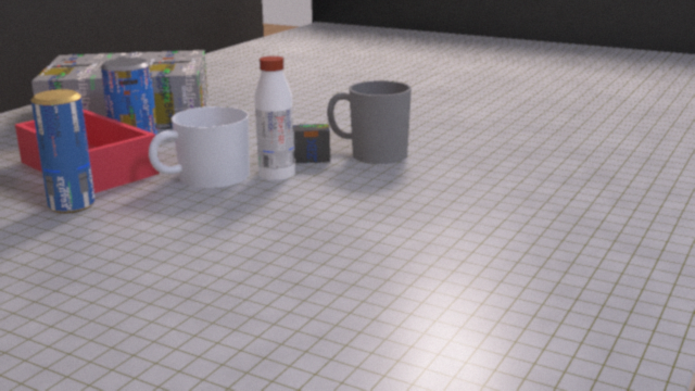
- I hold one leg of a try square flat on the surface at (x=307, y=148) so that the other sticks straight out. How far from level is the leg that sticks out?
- 0 degrees
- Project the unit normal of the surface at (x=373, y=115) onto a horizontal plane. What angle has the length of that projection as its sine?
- 87 degrees
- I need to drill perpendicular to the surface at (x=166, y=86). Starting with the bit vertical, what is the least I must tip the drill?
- 90 degrees
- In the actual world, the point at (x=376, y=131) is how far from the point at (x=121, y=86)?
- 35 centimeters
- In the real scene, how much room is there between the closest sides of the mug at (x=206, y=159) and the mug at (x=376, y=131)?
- 13 centimeters
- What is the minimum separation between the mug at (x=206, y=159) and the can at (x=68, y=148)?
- 7 centimeters
